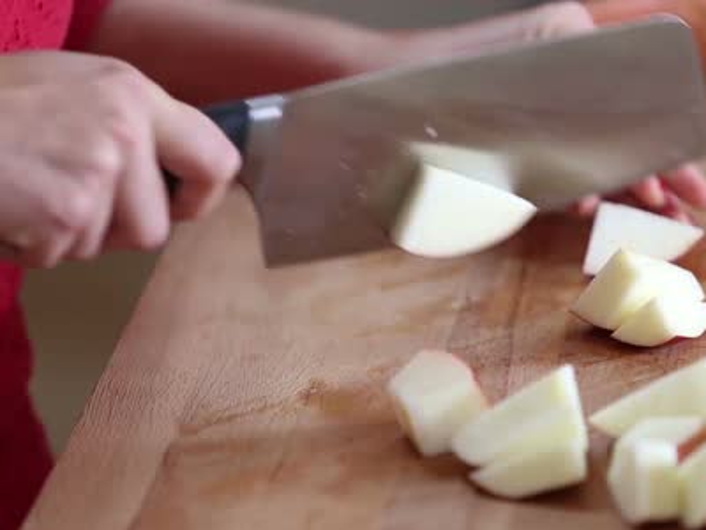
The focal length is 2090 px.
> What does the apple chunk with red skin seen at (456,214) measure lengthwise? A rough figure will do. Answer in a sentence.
In the real world, the longest dimension of the apple chunk with red skin seen at (456,214) is about 5cm.
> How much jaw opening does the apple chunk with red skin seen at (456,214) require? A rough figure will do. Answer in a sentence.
The real-world width of the apple chunk with red skin seen at (456,214) is close to 3cm.
